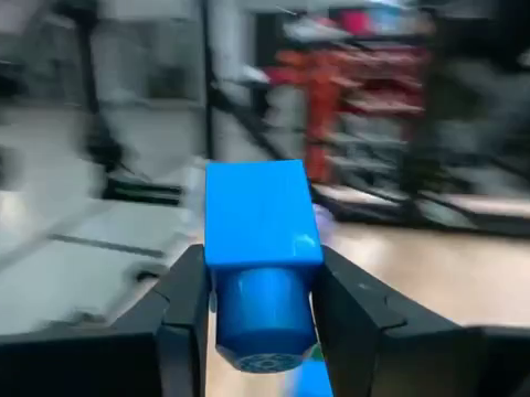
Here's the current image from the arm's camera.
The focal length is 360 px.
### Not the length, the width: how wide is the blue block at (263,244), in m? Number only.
0.028

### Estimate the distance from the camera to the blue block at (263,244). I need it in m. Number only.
0.092

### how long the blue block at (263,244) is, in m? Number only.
0.059

